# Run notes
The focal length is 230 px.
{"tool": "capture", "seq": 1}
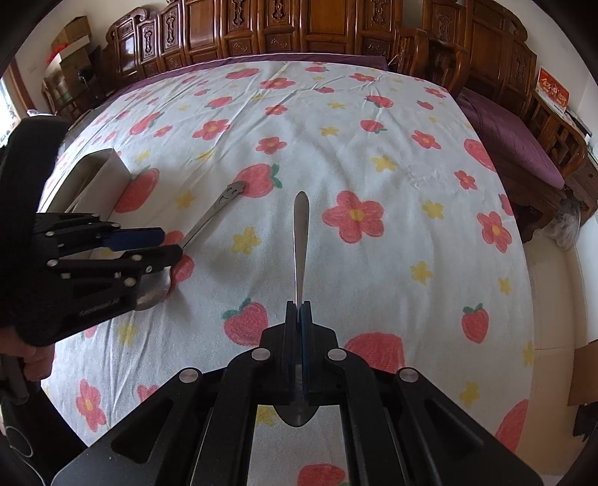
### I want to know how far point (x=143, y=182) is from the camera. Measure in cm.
24

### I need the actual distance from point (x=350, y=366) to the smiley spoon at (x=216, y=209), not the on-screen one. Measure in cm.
19

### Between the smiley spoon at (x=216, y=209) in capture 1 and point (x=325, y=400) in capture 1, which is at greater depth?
smiley spoon at (x=216, y=209) in capture 1

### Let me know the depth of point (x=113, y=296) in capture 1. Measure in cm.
9

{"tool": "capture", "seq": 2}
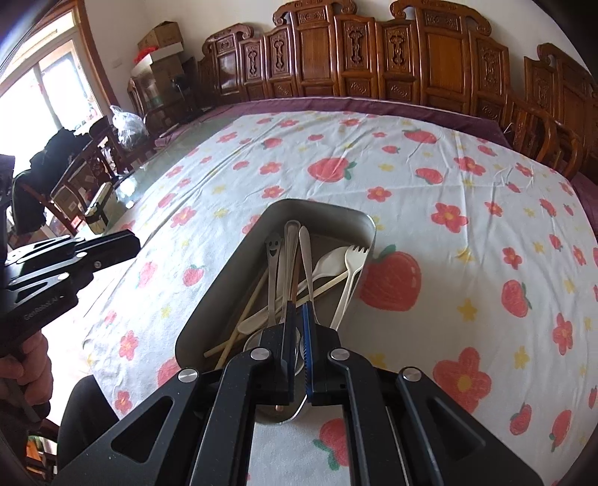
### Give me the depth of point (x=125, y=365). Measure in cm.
21

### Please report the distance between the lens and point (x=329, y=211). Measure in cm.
24

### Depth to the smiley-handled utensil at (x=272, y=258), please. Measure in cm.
25

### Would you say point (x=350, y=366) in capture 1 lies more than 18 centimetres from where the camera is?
Nope.

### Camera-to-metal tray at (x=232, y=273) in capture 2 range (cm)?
22

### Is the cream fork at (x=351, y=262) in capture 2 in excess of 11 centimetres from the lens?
Yep.

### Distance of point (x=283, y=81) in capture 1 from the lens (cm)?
36

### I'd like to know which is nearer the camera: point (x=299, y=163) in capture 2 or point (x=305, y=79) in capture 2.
point (x=299, y=163) in capture 2

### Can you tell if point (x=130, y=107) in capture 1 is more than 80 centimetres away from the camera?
Nope.

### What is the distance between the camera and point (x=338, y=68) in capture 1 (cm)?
39

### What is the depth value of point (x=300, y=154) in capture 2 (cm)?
43

